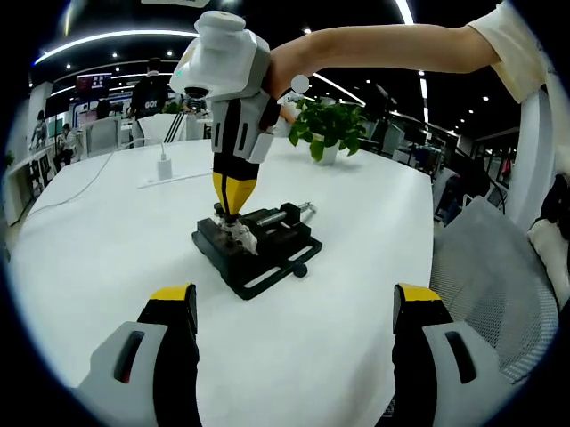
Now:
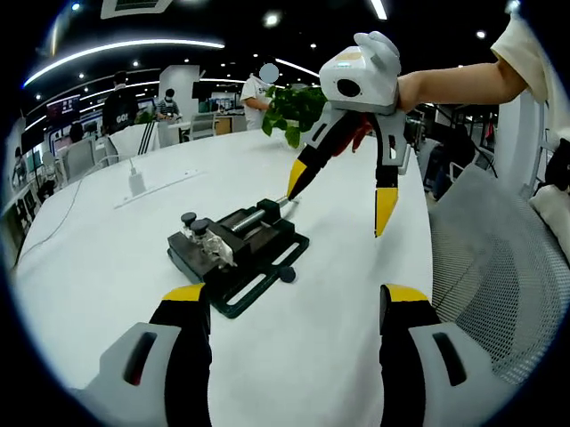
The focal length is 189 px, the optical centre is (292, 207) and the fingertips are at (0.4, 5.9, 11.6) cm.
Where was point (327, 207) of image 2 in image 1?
[341, 218]
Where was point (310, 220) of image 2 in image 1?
[325, 227]
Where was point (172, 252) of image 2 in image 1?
[198, 234]
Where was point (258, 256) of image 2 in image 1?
[277, 250]
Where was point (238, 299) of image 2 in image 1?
[253, 284]
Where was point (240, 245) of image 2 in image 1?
[264, 237]
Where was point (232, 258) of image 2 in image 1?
[255, 247]
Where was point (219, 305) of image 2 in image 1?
[236, 287]
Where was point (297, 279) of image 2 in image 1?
[308, 275]
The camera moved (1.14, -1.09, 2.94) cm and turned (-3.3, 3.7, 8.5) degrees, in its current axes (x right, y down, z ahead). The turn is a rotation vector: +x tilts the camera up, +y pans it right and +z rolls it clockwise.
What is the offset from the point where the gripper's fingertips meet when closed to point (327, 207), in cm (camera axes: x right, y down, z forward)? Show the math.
Match in image 1: (341, 218)
Lens distortion: small
With the camera's turn undone = (341, 218) rotated by (3.3, -3.7, -8.5) degrees = (328, 201)
Shift in y = 201 - 207 = -6 px, too small to triangulate
Depth: about 35.3 cm
Right of the camera = (x - centre x) * depth / focal length = (327 - 292) * 35.3 / 189 = 6.5 cm
Down from the camera = (y - centre y) * depth / focal length = (207 - 207) * 35.3 / 189 = 0.0 cm
Offset = (right, down, depth) - fingertips = (6.5, 0.0, 35.3) - (0.4, 5.9, 11.6) = (6.1, -5.9, 23.7) cm
Between the fingers? no
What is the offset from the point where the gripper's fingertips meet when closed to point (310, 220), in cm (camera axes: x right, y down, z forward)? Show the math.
Match in image 1: (325, 227)
Lens distortion: small
With the camera's turn undone = (325, 227) rotated by (3.3, -3.7, -8.5) degrees = (314, 212)
Shift in y = 212 - 220 = -8 px, too small to triangulate
Depth: about 31.3 cm
Right of the camera = (x - centre x) * depth / focal length = (310 - 292) * 31.3 / 189 = 3.0 cm
Down from the camera = (y - centre y) * depth / focal length = (220 - 207) * 31.3 / 189 = 2.2 cm
Offset = (right, down, depth) - fingertips = (3.0, 2.2, 31.3) - (0.4, 5.9, 11.6) = (2.6, -3.7, 19.7) cm
Between the fingers? no
